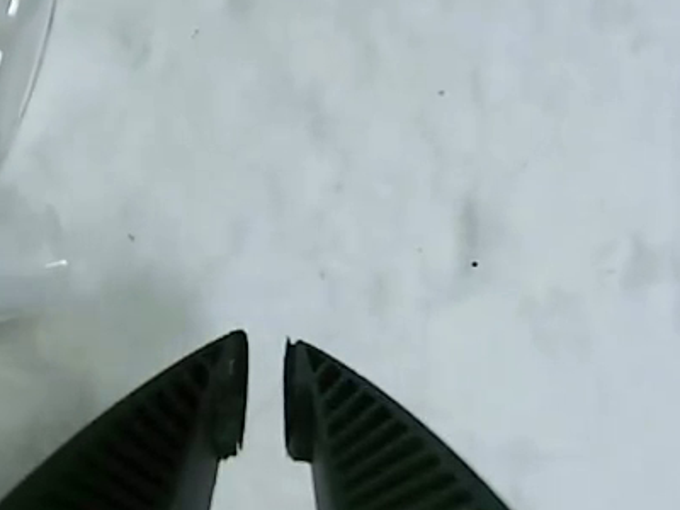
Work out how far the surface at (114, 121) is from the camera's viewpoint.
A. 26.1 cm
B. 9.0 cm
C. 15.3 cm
C. 15.3 cm

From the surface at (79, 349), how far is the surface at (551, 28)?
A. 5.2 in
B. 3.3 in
A. 5.2 in

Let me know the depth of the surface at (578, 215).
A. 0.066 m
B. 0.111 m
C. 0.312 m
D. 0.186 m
D. 0.186 m

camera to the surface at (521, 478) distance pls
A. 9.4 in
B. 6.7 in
B. 6.7 in

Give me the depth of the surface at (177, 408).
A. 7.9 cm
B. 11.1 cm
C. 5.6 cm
B. 11.1 cm

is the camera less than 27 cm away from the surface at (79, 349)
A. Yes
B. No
A. Yes

